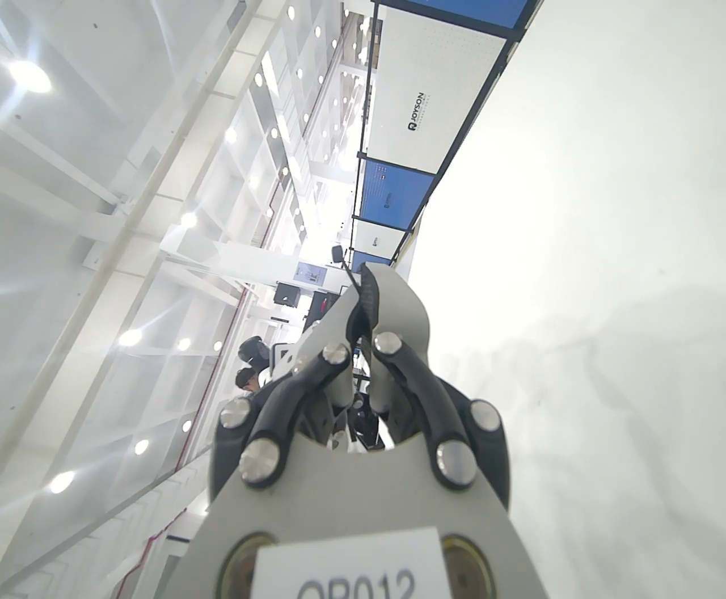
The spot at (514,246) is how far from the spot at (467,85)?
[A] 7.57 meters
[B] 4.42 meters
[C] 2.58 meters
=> C
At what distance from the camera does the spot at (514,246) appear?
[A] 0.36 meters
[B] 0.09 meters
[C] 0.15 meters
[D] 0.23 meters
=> D
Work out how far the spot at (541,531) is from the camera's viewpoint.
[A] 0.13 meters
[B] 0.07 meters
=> A
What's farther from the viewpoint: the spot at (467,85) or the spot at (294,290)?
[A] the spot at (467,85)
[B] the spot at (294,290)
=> B
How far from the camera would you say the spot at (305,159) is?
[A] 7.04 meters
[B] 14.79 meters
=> A
